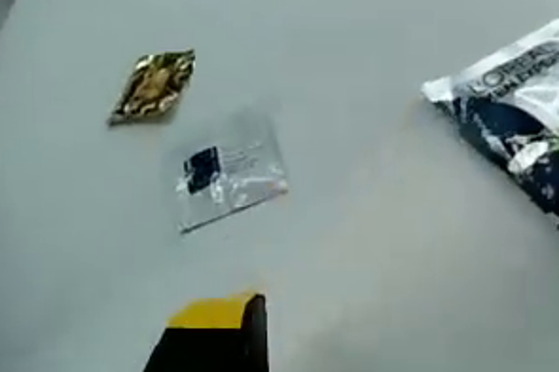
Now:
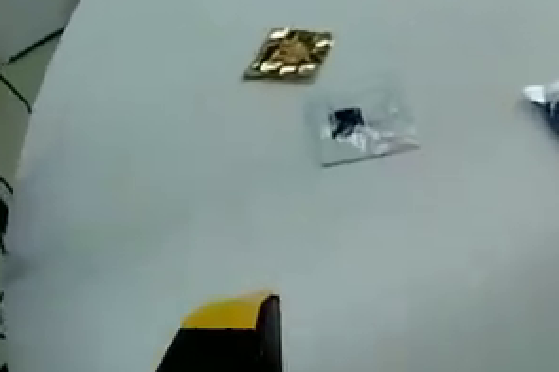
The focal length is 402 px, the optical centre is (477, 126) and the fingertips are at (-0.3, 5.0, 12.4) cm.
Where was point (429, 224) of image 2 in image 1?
[302, 301]
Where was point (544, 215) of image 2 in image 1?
[456, 269]
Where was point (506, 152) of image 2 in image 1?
[400, 180]
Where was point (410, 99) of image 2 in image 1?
[279, 127]
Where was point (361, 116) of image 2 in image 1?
[218, 159]
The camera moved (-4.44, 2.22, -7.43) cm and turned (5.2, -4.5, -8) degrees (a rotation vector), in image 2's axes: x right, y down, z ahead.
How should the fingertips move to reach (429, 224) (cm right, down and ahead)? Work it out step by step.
Match in image 1: (302, 301)
Lens distortion: too large to triangulate
Depth ≈ 21.5 cm
Right of the camera ≈ -2.7 cm
Down from the camera ≈ 5.4 cm
Offset = (right, down, depth) - fingertips = (-2.7, 5.4, 21.5) - (-0.3, 5.0, 12.4) = (-2.4, 0.4, 9.1) cm
Between the fingers? no
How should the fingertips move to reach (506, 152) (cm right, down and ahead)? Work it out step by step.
Match in image 1: (400, 180)
Lens distortion: small
Corrected for the turn = (400, 180) rotated by (-5.2, 4.5, 8) degrees = (422, 208)
Parallax in x = 422 - 506 = -84 px
Pixels from centre = 422 - 477 = -55 px
Depth = (focal length * move right - pixels from centre * move ahead) / parallax = (402 * (-4.44) - (-55) * (-7.43)) / (-84) = (-1784.88 - 408.65) / (-84) = -2193.53 / (-84) = 26.1 cm
Right of the camera = (x - centre x) * depth / focal length = (506 - 477) * 26.1 / 402 = 1.9 cm
Down from the camera = (y - centre y) * depth / focal length = (152 - 126) * 26.1 / 402 = 1.7 cm
Offset = (right, down, depth) - fingertips = (1.9, 1.7, 26.1) - (-0.3, 5.0, 12.4) = (2.2, -3.3, 13.7) cm
Between the fingers? no
